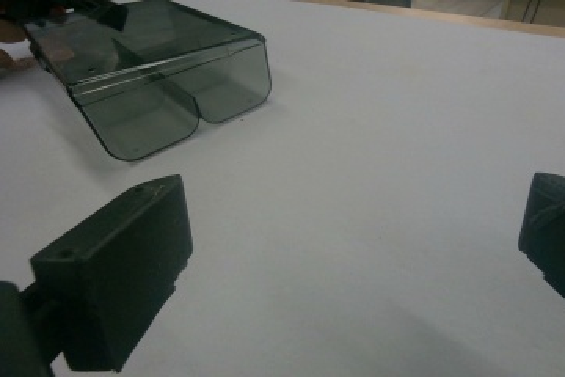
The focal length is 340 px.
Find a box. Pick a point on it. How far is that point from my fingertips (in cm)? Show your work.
Where the fingertips would meet: at (357, 208), depth ≈ 11.2 cm
Box: at (156, 55), depth ≈ 20.9 cm
Forward = object depth − fingertip depth = 20.9 − 11.2 = 9.7 cm
Right of the fingertips ≈ -11.6 cm
Down from the fingertips ≈ -8.8 cm
Distance = √(forward² + right² + down²) = √(9.7² + (-11.6)² + (-8.8)²) = 17.5 cm
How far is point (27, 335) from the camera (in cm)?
4.6
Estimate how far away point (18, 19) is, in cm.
30.5
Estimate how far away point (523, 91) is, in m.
0.255
